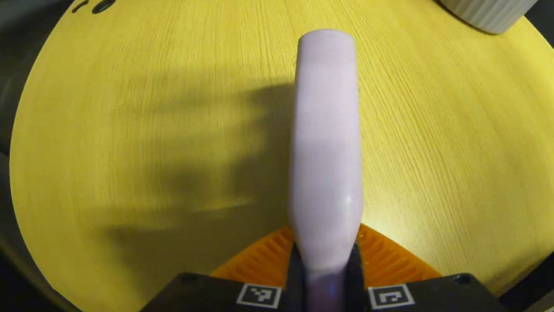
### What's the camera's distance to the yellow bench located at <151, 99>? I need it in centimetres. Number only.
23.5

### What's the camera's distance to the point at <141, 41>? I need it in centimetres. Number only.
25.5

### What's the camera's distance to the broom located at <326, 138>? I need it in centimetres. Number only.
11.6

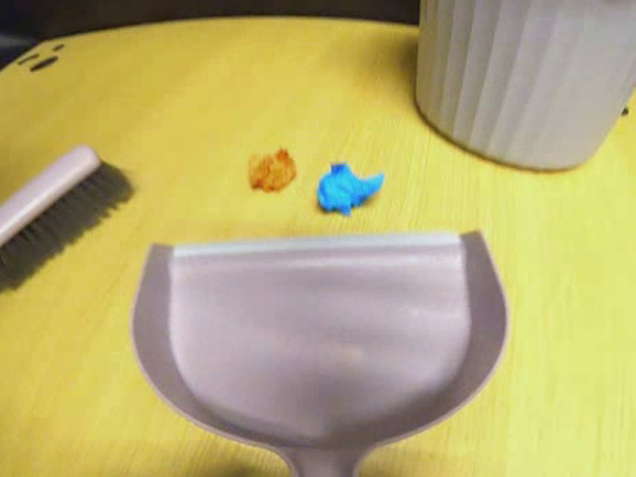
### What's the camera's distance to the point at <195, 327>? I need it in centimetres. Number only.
24.4

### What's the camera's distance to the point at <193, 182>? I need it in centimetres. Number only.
34.5

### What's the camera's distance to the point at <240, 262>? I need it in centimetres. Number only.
26.5

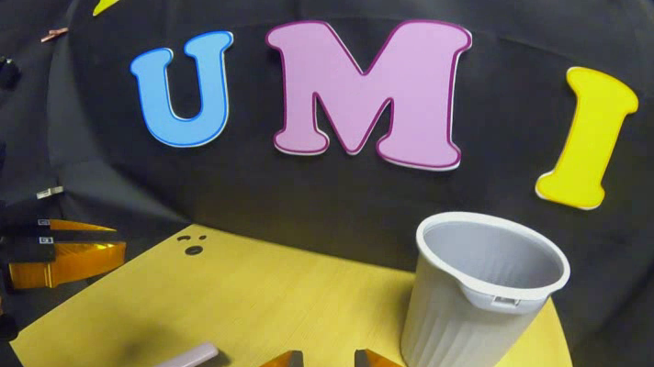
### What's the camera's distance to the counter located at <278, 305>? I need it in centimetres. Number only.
54.9

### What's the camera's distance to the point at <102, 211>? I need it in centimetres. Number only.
78.0

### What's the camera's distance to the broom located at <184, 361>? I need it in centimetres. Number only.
32.3

